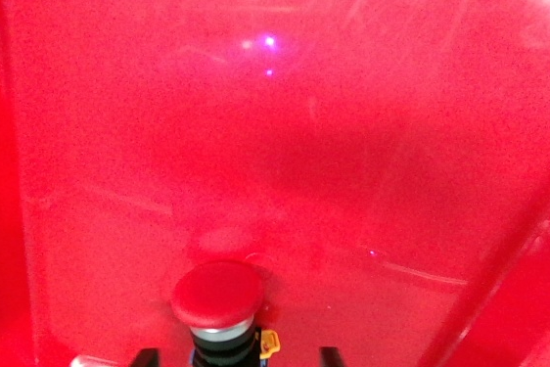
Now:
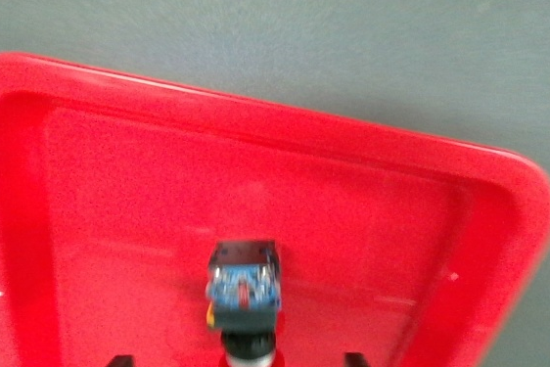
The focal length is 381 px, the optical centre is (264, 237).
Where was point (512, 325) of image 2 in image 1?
out of view
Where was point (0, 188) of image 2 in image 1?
out of view
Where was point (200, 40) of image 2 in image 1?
out of view
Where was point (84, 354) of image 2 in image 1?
[55, 190]
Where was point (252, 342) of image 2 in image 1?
moved
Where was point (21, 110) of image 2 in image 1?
out of view
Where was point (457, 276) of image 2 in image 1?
out of view
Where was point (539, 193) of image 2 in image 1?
out of view
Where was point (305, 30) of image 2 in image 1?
out of view
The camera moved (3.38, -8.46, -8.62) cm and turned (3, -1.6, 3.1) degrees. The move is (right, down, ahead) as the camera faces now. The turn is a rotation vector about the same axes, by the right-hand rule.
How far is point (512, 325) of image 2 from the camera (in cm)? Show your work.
In image 1: out of view, so can't triangulate
Depth by eye ≈ 22.4 cm
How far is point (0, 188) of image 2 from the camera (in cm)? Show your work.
In image 1: out of view, so can't triangulate
Depth by eye ≈ 17.6 cm
